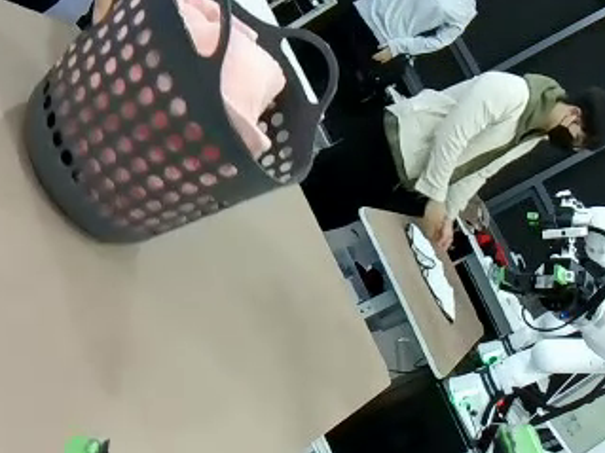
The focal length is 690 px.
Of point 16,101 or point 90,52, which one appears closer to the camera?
point 90,52

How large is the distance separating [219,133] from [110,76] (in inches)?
4.19

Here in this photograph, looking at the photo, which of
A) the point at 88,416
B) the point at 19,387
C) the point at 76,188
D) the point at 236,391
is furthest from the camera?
the point at 236,391

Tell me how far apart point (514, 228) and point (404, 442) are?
122.96 inches

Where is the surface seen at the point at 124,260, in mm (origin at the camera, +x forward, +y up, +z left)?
(679, -34, 180)

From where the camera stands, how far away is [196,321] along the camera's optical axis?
74.3 centimetres

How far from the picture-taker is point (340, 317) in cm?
114.5

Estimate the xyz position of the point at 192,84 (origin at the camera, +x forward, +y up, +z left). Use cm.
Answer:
(51.1, 10.8, 8.3)

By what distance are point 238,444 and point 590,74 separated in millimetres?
4708

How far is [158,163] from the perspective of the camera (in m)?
0.554

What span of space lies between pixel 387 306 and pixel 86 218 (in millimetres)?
1639

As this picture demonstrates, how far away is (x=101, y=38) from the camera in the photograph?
55.0cm

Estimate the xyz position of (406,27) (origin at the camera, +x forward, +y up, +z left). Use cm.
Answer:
(348.8, 104.9, -54.6)

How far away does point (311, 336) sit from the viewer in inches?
39.48

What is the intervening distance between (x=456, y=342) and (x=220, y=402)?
73.65 inches

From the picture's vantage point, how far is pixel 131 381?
59.6cm

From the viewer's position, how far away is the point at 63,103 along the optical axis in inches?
22.78

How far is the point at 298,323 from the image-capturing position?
0.986 meters

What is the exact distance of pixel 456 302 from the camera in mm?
2775

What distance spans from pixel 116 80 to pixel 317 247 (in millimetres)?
713

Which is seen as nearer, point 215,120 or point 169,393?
point 215,120

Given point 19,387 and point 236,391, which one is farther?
point 236,391

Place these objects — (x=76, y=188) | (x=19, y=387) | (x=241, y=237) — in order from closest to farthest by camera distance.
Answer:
(x=19, y=387) → (x=76, y=188) → (x=241, y=237)
